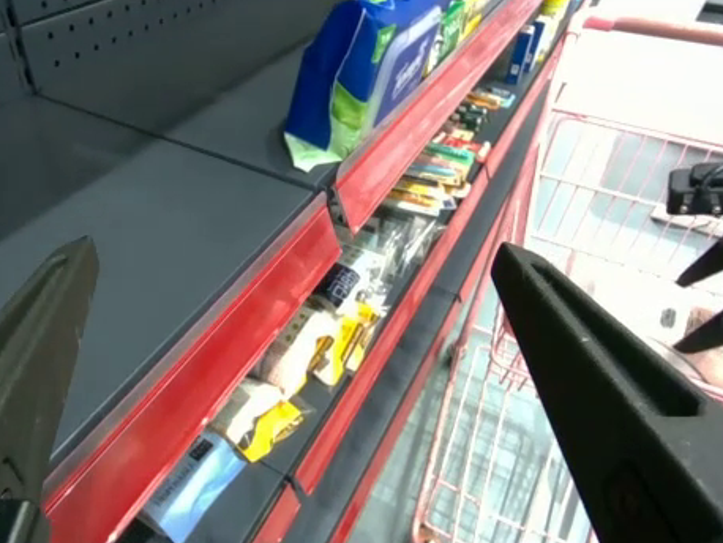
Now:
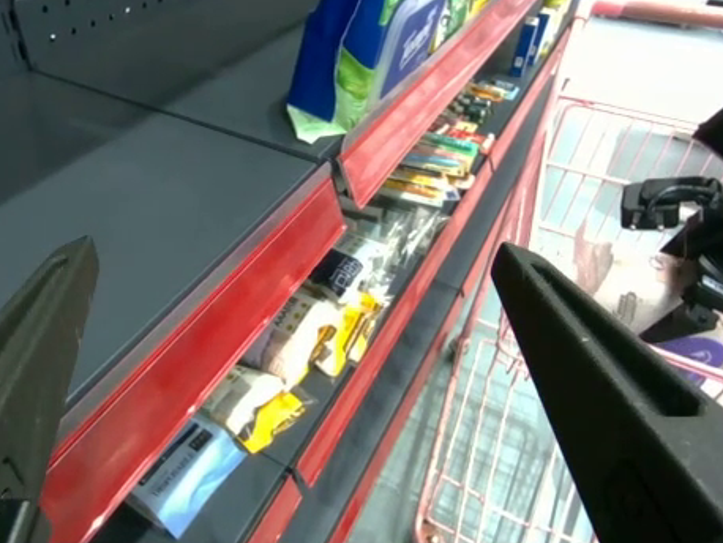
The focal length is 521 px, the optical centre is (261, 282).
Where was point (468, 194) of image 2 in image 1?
[464, 203]
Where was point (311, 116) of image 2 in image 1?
[308, 144]
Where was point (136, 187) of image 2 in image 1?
[140, 216]
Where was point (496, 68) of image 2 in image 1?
[493, 76]
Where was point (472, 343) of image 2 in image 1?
[469, 348]
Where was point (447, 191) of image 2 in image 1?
[443, 200]
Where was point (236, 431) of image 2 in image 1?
[235, 441]
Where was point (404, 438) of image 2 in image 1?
[402, 442]
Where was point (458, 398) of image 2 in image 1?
[455, 403]
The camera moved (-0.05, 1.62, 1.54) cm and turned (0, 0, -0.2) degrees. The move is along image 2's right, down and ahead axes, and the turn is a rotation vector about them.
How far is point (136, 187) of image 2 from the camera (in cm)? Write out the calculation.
Same point in image 1: (140, 216)
Lens distortion: small
Corrected for the turn = (140, 216) rotated by (0, 0, 0.2) degrees = (140, 216)
Parallax in y = 216 − 187 = 29 px
Pixels from centre = 216 − 282 = -66 px
Depth = (focal length × move down − pixels from centre × move ahead) ÷ parallax = (521 × 1.62 − (-66) × 1.54) ÷ 29 = (844.02 − (-101.64)) ÷ 29 = 945.66 ÷ 29 = 32.6 cm
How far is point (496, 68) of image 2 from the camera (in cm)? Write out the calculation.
Same point in image 1: (493, 76)
Lens distortion: small
Corrected for the turn = (493, 76) rotated by (0, 0, 0.2) degrees = (494, 77)
Parallax in y = 77 − 68 = 9 px, too small to triangulate
Estimated depth ≈ 140.2 cm
